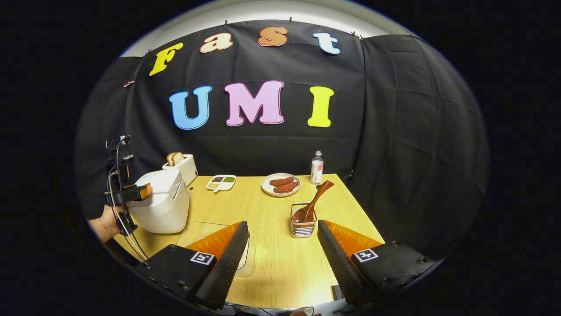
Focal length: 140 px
Which has more distance from the camera: the wooden table at (271, 245) or the point at (322, 109)? Reply in plain English.
Answer:
The point at (322, 109), by depth.
The wooden spoon at (309, 208): less than 63cm from camera? True or false?
Answer:
True.
Could you figure out which of the point at (197, 232) and the point at (399, 189) is farther away? Reply in plain English.
Answer:
That would be the point at (399, 189).
From where this photo was taken, how far away is the point at (347, 82)? Roughly is fine. Reply in plain English.
Answer:
That's 76cm.
How far apart are the wooden spoon at (309, 208) and the point at (399, 189) in real space, point to point? Roughly is fine. Reply in plain English.
Answer:
~69cm
Please tell me whether the point at (346, 140) or the point at (229, 109) is farther from the camera. Reply in plain English.
Answer:
The point at (346, 140) is further.
What's the distance to the point at (273, 112) from the camera position? Roughly is fine. Reply in plain English.
Answer:
It's about 79cm away.
